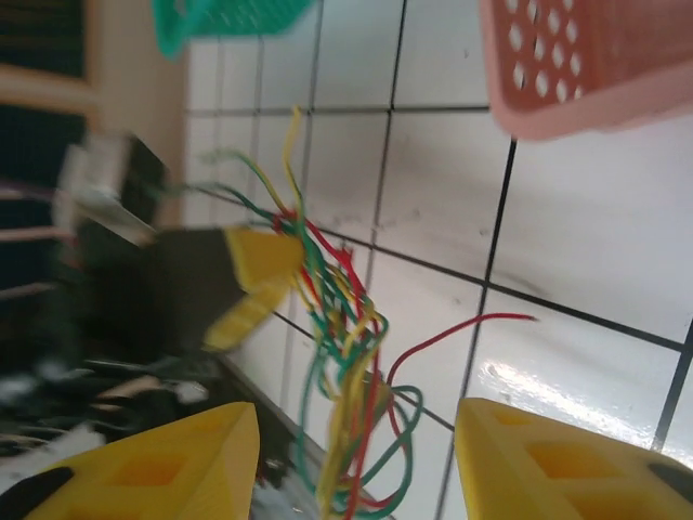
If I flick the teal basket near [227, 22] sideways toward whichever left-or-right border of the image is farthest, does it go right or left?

right

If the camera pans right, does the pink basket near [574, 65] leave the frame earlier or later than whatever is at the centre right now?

later

